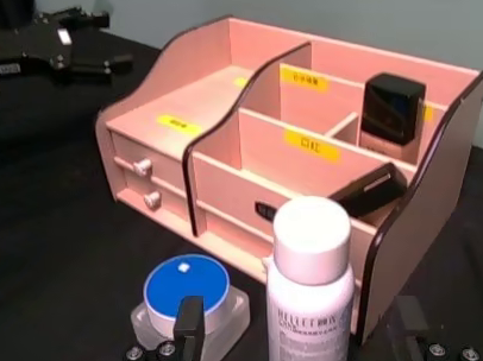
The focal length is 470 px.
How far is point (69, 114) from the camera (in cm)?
61.8
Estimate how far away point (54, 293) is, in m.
0.36
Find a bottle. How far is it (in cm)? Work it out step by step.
Pixel: (311, 306)
Endpoints: (267, 304), (352, 304)
Apparent size = 352 − 267 = 85 px
Real size ≈ 4.1 cm
Distance from the camera = focal length × real size ÷ apparent size = 470 × 4.1 ÷ 85 = 22.7 cm
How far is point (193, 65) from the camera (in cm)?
48.5
